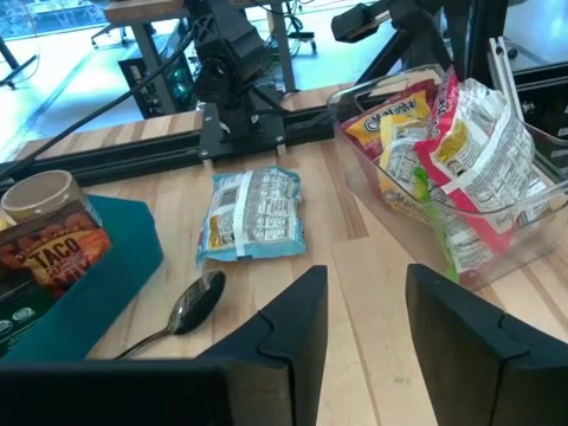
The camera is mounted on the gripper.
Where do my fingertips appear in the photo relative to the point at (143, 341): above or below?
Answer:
above
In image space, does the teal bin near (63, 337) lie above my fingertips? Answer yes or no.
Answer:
no
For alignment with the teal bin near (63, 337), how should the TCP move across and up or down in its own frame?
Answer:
left by 23.6 centimeters; down by 14.5 centimeters
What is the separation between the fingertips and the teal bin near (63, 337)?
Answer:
32.1 centimeters
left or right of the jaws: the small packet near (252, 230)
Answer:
left
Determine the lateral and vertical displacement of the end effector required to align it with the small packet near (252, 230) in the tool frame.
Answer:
left by 9.8 centimeters; down by 9.1 centimeters
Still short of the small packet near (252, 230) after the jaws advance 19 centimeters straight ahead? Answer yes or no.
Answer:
yes
